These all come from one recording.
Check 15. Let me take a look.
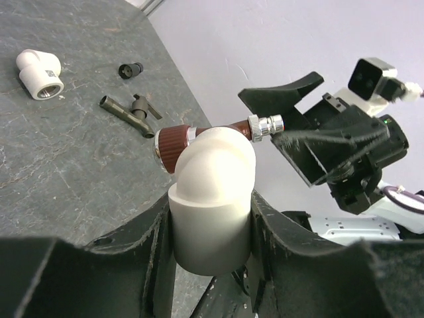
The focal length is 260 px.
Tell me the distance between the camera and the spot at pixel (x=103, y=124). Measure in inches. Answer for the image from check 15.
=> Maybe 15.7 in.
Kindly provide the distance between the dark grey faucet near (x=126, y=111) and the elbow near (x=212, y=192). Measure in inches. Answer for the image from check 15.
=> ~15.0 in
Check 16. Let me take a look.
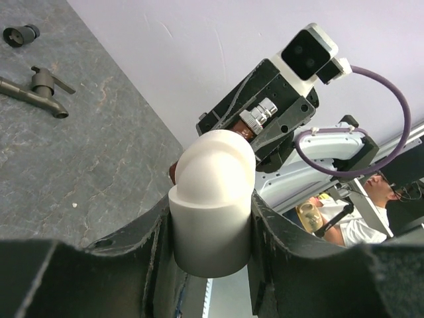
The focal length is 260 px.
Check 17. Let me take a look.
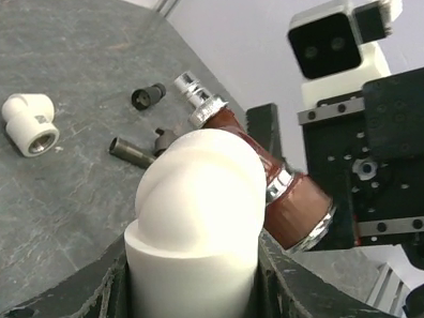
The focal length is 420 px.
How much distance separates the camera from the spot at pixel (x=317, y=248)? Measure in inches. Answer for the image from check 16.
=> The spot at pixel (x=317, y=248) sits about 2.6 in away.
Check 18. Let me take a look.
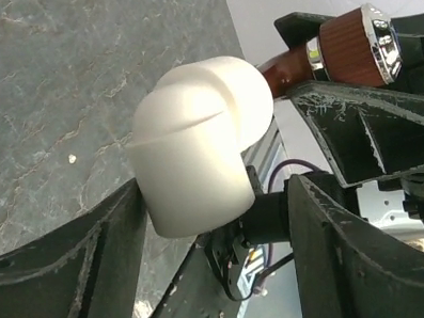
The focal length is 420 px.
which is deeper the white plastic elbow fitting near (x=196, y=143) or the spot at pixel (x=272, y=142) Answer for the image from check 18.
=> the spot at pixel (x=272, y=142)
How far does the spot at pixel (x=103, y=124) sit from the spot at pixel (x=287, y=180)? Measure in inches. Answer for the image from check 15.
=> ~23.6 in
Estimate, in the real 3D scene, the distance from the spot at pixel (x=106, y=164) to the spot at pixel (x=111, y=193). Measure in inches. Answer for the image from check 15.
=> Around 1.8 in, point to point.
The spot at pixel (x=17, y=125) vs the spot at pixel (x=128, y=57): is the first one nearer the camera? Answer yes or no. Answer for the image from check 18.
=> yes
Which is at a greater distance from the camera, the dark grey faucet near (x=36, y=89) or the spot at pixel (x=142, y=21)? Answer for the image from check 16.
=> The spot at pixel (x=142, y=21).
